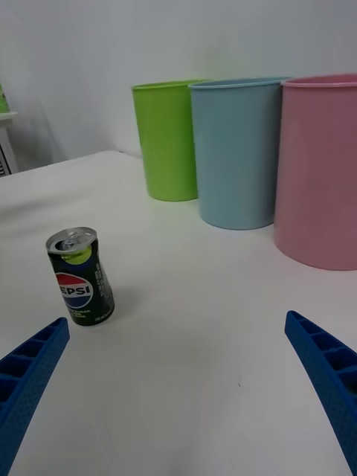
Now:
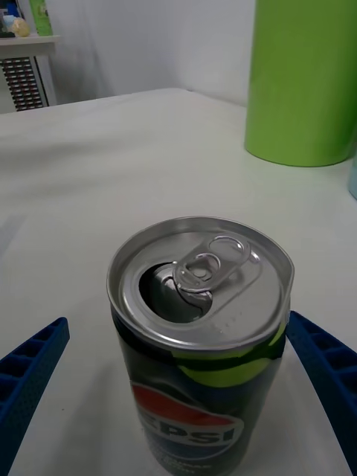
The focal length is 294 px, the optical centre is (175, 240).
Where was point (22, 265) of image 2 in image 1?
[10, 272]
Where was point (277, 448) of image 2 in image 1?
[123, 314]
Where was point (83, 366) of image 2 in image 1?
[45, 303]
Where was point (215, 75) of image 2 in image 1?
[135, 141]
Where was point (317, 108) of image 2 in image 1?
[177, 168]
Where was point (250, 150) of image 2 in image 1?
[149, 194]
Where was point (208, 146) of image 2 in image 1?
[125, 194]
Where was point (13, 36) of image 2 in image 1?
out of view
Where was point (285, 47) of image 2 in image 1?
[151, 138]
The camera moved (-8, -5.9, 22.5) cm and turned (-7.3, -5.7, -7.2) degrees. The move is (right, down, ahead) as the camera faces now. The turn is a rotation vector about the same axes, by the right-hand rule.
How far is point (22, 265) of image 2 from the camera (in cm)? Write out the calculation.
Match in image 1: (10, 272)
Lens distortion: small
With the camera's turn undone = (10, 272) rotated by (7.3, 5.7, 7.2) degrees = (46, 216)
Shift in y = 216 - 265 = -49 px
Pixels from centre = 216 - 240 = -24 px
Depth = (focal length * move down - pixels from centre * move ahead) / shift = (294 * (-5.9) - (-24) * 22.5) / (-49) = (-1734.6 - (-540)) / (-49) = -1194.6 / (-49) = 24.4 cm
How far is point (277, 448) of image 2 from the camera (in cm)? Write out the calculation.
Match in image 1: (123, 314)
Lens distortion: too large to triangulate
Depth ~ 13.2 cm
